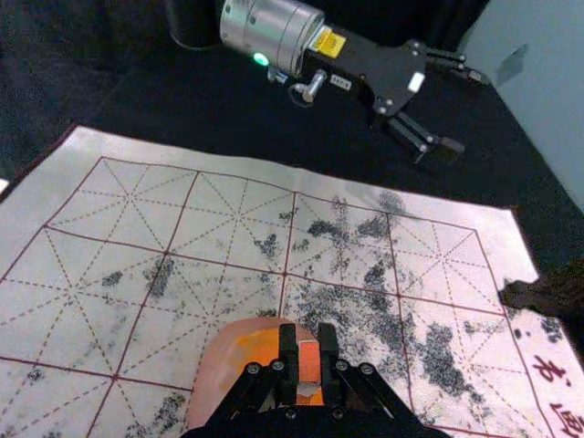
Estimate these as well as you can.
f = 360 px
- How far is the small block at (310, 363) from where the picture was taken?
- 15.3 centimeters
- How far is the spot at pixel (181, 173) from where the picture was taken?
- 35.5 centimeters
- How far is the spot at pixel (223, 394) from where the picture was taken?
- 21.8 centimeters
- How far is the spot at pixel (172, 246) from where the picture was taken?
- 29.7 centimeters
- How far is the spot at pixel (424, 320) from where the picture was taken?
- 29.3 centimeters
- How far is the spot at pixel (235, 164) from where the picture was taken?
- 37.9 centimeters
